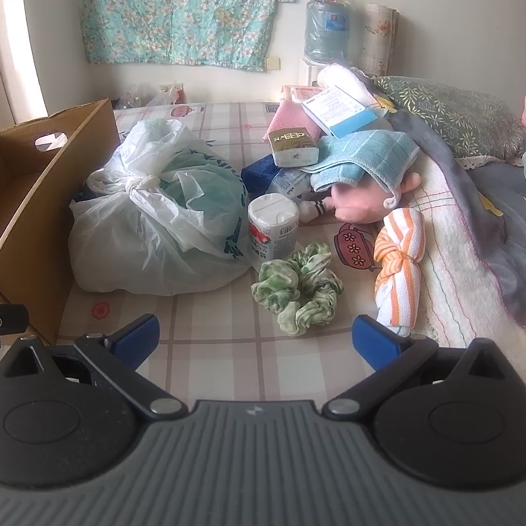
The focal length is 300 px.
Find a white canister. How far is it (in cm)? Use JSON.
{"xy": [273, 231], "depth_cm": 28.2}
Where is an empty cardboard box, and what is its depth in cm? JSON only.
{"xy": [0, 227], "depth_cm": 37.0}
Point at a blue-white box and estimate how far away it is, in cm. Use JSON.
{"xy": [338, 107], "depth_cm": 41.8}
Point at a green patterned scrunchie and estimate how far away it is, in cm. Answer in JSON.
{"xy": [297, 291], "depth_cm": 26.4}
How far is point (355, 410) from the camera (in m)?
0.055
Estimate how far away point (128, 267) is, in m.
0.263
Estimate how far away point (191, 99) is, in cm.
187.5
